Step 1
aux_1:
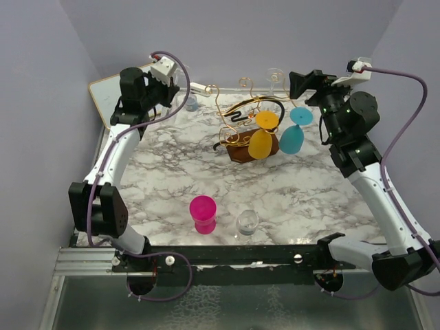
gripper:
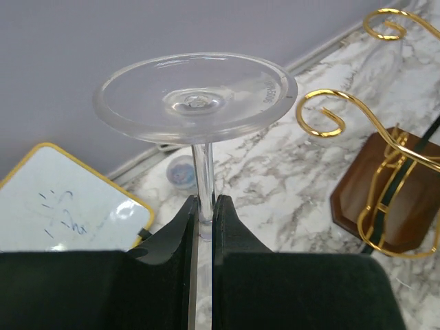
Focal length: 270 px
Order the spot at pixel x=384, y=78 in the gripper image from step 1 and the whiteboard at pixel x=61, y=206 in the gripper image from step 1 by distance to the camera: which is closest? whiteboard at pixel x=61, y=206 in the gripper image from step 1
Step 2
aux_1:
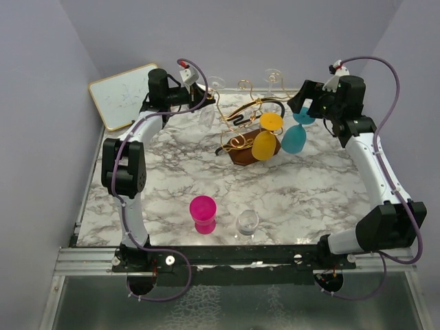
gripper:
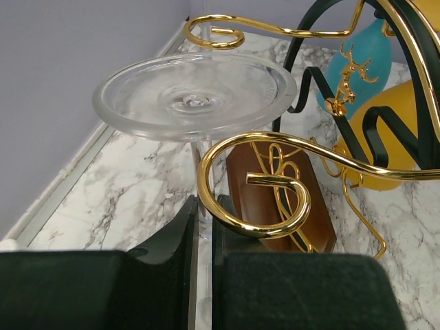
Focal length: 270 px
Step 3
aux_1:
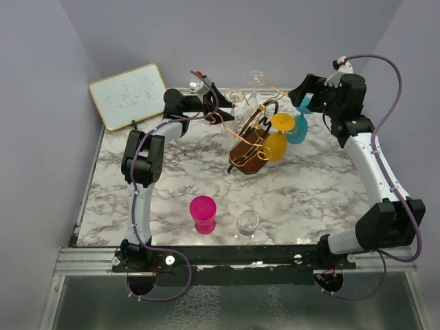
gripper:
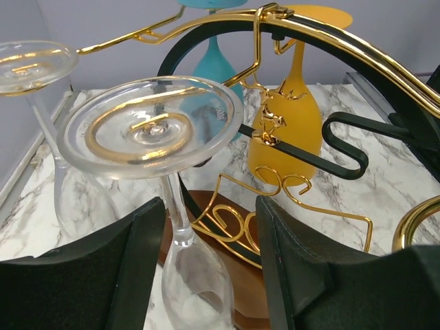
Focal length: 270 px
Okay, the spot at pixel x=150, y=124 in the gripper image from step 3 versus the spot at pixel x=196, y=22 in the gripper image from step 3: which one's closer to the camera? spot at pixel x=150, y=124 in the gripper image from step 3
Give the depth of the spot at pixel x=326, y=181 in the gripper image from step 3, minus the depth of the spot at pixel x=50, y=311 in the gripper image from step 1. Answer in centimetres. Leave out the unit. 43.0
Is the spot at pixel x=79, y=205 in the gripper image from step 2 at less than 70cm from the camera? Yes.
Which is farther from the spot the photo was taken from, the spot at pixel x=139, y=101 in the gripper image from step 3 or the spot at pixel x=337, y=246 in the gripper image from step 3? spot at pixel x=139, y=101 in the gripper image from step 3
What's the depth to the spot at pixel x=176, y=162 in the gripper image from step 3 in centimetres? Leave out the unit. 10.9
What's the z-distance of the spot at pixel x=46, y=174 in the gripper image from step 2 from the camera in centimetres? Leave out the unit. 40.9
